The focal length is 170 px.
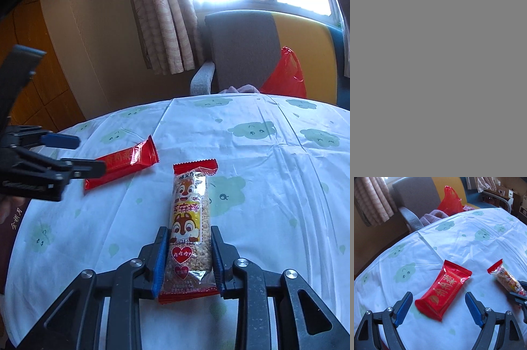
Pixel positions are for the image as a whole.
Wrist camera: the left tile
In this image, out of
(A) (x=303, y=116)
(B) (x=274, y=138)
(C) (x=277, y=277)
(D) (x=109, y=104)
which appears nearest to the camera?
(C) (x=277, y=277)

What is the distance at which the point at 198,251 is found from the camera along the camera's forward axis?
0.297 feet

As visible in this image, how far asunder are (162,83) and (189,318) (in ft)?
4.493

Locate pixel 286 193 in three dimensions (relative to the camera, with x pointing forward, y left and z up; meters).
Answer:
(0.124, -0.100, -0.016)

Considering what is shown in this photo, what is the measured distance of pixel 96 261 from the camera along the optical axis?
12.5 cm

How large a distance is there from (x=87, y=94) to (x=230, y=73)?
141.0 centimetres

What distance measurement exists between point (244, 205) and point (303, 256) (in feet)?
0.223

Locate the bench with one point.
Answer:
(247, 49)

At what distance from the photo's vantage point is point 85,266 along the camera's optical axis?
0.123 meters

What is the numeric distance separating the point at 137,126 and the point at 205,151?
0.158 meters

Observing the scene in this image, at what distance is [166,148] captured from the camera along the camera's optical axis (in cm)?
21.6

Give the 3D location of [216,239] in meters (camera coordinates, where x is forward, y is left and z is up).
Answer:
(0.093, -0.025, -0.039)

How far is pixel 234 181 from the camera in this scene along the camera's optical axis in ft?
0.496

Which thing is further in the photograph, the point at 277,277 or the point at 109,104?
the point at 109,104

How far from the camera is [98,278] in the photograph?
0.064m

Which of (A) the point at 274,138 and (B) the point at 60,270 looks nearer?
(B) the point at 60,270

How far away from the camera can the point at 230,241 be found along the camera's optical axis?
11.2 cm

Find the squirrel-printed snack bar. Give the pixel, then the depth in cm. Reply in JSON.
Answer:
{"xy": [191, 226], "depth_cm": 10.2}

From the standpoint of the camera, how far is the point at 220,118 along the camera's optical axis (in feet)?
0.789
